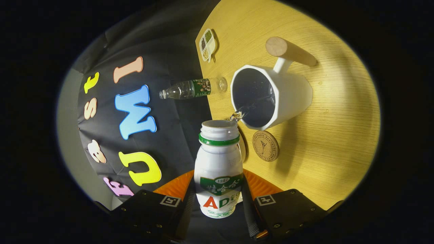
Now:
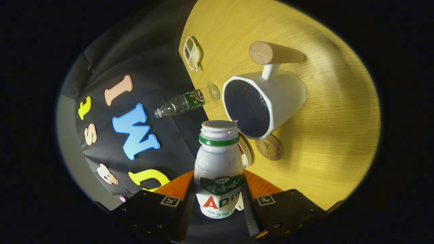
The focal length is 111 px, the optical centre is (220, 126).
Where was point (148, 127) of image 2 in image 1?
[148, 109]
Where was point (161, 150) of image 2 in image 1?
[157, 134]
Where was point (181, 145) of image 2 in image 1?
[177, 132]
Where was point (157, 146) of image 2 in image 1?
[154, 129]
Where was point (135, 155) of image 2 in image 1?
[129, 135]
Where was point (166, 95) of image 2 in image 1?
[174, 80]
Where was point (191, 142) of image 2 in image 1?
[188, 131]
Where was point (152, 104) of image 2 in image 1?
[157, 88]
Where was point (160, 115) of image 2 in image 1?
[164, 96]
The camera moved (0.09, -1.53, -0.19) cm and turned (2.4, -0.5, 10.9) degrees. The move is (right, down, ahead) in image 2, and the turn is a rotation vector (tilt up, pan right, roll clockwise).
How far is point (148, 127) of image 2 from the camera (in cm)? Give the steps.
In image 1: (148, 109)
Lens distortion: too large to triangulate
Estimated depth: about 60.9 cm
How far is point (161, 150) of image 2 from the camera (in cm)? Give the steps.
In image 1: (157, 134)
Lens distortion: too large to triangulate
Estimated depth: about 62.9 cm
